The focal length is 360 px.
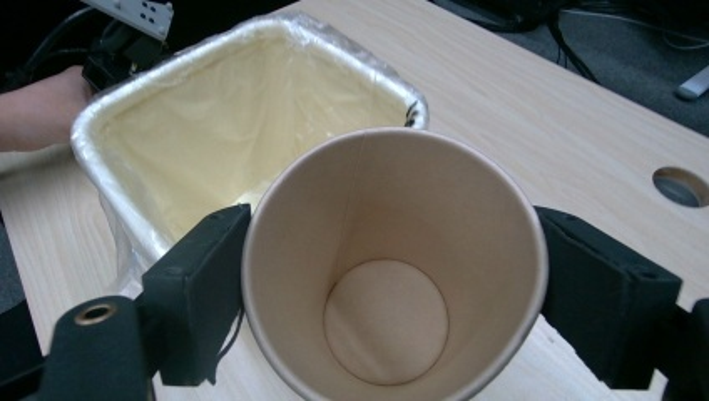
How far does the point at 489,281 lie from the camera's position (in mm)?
100

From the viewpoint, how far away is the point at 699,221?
32.0 cm

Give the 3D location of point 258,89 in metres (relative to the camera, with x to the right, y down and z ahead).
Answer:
(-0.074, -0.088, 0.283)

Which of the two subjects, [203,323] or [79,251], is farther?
[79,251]

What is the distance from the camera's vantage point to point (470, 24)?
51.6 centimetres

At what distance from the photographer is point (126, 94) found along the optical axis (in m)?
0.22

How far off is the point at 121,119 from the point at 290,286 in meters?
0.19

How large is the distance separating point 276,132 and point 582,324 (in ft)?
0.92

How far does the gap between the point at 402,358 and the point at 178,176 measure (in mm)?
222

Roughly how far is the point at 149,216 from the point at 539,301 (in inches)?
6.37

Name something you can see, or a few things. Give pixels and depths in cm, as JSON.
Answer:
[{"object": "brown paper cup", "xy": [393, 276], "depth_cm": 15.9}, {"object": "bin", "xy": [233, 132], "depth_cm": 29.4}]

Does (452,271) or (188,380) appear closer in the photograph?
(188,380)

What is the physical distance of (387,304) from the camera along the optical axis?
0.492 feet

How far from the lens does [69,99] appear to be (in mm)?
327

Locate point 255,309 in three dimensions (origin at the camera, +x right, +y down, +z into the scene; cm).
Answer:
(-2.1, 2.3, 7.7)

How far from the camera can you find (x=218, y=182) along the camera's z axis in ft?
1.02

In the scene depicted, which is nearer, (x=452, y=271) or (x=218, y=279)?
(x=218, y=279)

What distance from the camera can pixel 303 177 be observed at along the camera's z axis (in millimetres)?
95
